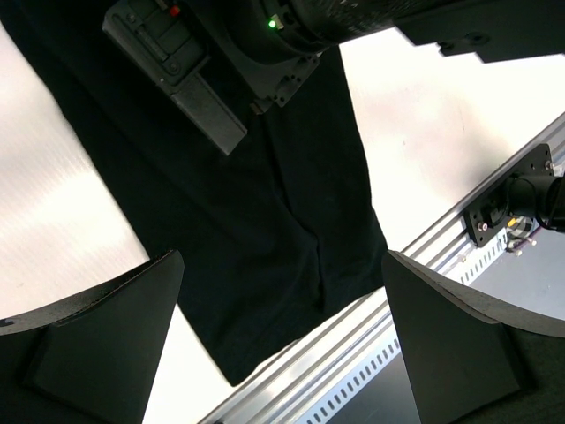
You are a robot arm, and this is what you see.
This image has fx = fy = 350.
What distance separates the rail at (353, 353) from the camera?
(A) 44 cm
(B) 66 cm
(A)
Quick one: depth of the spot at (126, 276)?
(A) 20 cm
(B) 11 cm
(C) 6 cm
(B)
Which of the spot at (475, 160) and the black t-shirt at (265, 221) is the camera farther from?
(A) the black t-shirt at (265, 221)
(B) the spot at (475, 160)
(B)
